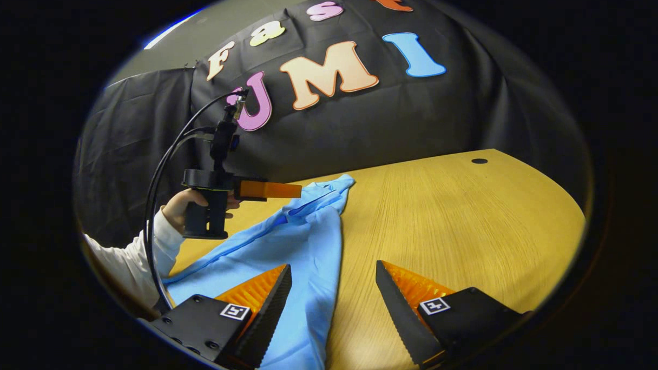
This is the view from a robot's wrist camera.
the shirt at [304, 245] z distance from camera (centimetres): 28
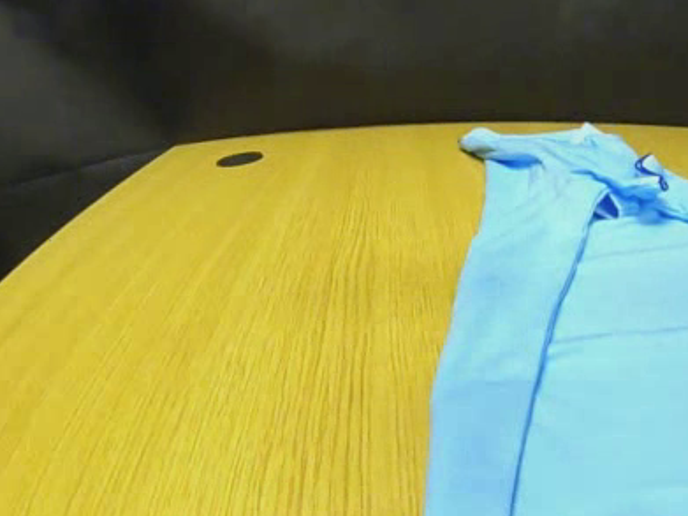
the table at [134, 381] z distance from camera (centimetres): 27
